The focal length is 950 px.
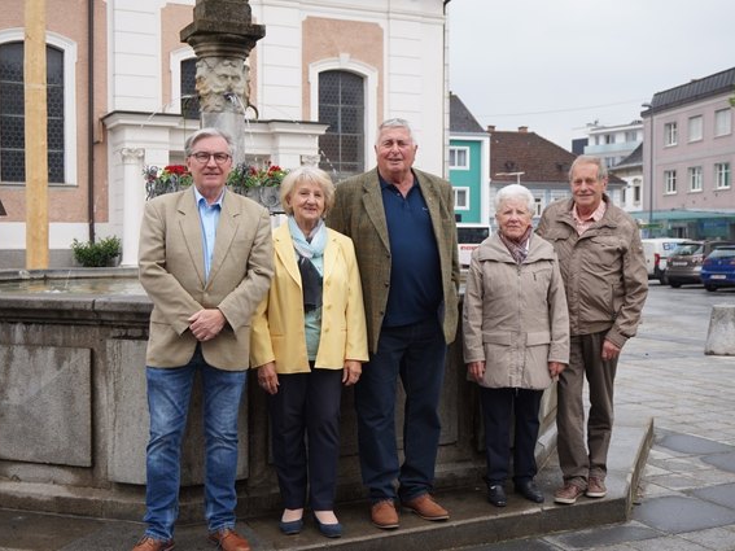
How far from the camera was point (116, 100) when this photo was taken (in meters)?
26.9

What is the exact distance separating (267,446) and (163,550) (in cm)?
88

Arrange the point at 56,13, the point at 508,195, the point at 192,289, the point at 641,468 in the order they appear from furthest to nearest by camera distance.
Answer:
the point at 56,13, the point at 641,468, the point at 508,195, the point at 192,289

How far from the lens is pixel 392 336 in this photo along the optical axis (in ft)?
17.1

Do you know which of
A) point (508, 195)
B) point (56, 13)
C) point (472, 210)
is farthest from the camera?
point (472, 210)

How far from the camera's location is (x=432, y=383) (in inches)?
212

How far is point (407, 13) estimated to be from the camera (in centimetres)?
3047

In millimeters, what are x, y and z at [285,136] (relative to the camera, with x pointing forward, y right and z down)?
(27650, -2362, -4014)

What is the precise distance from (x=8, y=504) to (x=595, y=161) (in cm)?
398

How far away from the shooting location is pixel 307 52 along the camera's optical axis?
96.7 ft

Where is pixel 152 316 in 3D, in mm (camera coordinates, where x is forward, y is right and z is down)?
(4654, -1045, 202)

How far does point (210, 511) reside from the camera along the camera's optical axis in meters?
4.86

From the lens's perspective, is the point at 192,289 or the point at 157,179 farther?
the point at 157,179

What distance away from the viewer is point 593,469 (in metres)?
5.92

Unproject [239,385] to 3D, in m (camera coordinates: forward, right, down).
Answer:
(4.78, -0.64, 0.55)

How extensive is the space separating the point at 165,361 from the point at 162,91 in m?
24.1

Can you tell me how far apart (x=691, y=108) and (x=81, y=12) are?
41061 mm

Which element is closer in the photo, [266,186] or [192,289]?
[192,289]

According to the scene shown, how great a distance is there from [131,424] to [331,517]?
1.19 m

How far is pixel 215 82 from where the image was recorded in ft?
30.2

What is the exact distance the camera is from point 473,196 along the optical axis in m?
59.2

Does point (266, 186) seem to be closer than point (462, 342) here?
No

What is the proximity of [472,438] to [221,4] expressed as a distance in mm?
5057
